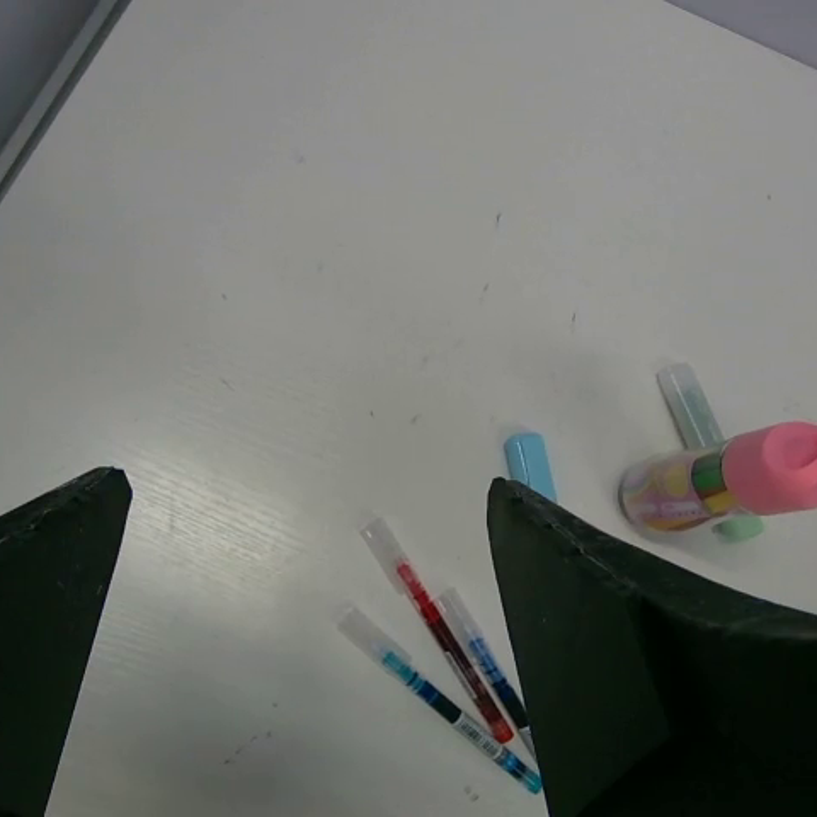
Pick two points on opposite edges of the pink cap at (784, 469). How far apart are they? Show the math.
True size: about 4.1 cm
Edge pixels: (777, 423), (791, 511)
Apparent size = sqrt((791 - 777)^2 + (511 - 423)^2) = 89 px
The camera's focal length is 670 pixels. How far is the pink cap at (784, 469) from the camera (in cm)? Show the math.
Distance = focal length * true size / apparent size = 670 * 4.1 / 89 = 30.9 cm
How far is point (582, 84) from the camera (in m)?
0.503
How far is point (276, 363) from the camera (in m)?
0.407
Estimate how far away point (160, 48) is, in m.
0.456
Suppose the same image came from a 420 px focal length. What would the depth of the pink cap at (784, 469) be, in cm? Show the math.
Distance = focal length * true size / apparent size = 420 * 4.1 / 89 = 19.3 cm
